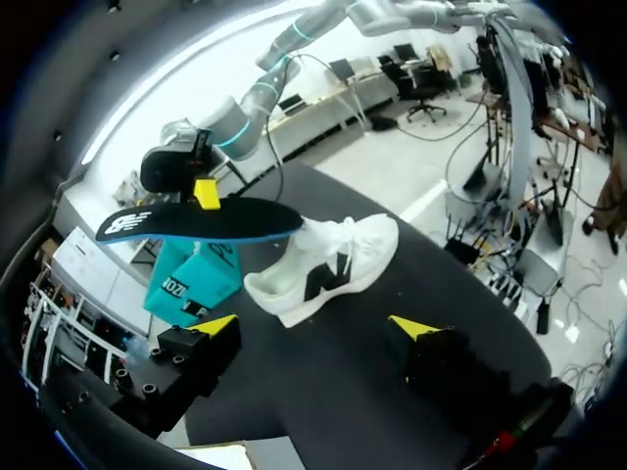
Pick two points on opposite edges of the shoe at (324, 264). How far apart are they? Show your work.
Physical size ≈ 26.1 cm
Endpoints: (273, 314), (376, 215)
Apparent size = √((376 - 273)² + (314 - 215)²) = 143 px
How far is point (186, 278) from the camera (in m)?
0.431
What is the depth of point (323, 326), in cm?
34.2
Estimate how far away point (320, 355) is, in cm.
30.6
